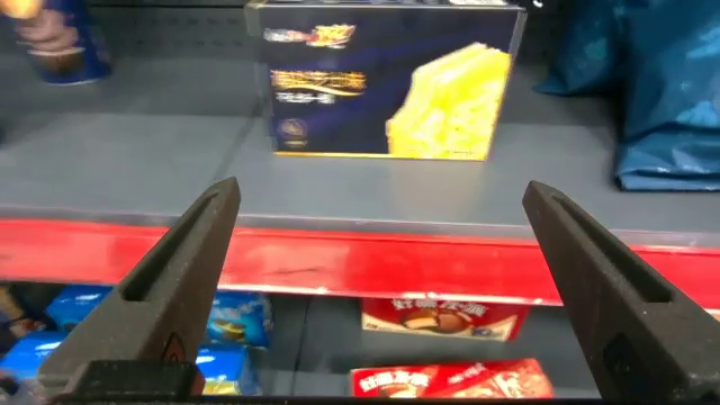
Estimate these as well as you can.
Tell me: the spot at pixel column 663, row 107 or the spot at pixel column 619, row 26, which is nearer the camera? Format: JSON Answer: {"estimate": "spot at pixel column 663, row 107"}
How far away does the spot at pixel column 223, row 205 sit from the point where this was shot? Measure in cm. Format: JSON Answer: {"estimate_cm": 11}
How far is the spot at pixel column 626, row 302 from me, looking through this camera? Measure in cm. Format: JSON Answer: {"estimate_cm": 8}
